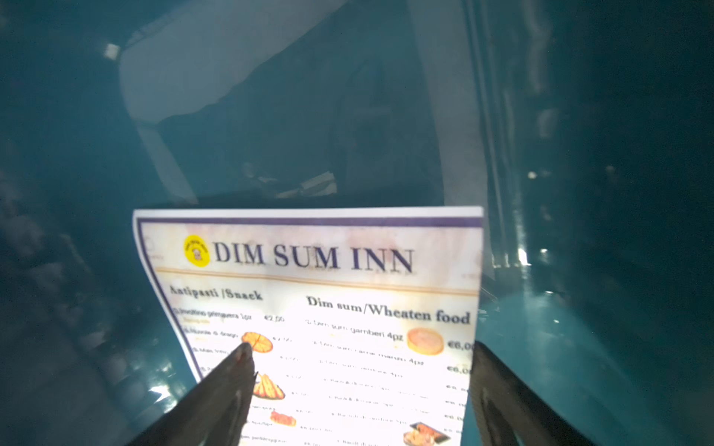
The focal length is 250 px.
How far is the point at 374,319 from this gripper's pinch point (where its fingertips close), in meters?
0.02

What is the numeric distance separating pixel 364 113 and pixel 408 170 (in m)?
0.02

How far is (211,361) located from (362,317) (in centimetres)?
8.3

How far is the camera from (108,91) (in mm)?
86

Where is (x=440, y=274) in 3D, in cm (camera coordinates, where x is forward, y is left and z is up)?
(9.9, -3.2, -2.1)

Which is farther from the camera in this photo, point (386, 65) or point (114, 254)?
point (114, 254)

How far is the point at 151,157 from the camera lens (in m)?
0.10

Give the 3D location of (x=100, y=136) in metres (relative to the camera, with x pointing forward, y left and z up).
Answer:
(0.092, 0.096, 0.028)

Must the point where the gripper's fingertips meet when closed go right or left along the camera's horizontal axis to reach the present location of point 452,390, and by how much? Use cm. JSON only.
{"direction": "right", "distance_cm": 4.1}

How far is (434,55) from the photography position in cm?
7.7

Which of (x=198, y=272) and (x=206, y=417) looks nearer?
(x=206, y=417)

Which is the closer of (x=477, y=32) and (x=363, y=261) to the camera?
(x=477, y=32)

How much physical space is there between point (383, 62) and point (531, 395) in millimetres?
99

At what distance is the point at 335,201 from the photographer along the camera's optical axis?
9.8 centimetres

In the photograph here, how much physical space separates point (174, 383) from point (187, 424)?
0.349 ft

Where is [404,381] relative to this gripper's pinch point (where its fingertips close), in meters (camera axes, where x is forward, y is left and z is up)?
(0.019, -0.020, -0.019)

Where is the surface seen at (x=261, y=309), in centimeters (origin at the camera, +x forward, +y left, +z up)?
(11.3, 4.4, -3.9)

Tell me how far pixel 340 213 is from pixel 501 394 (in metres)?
0.07

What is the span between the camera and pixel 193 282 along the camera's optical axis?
11.3 centimetres

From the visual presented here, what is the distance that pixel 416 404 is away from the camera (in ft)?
0.38

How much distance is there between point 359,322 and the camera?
0.354ft

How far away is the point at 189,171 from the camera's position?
9.7cm

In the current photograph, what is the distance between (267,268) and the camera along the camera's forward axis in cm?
10.6

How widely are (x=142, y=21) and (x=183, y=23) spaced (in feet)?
0.04

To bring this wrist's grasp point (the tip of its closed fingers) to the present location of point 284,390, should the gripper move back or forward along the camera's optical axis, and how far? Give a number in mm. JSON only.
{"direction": "forward", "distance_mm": 29}
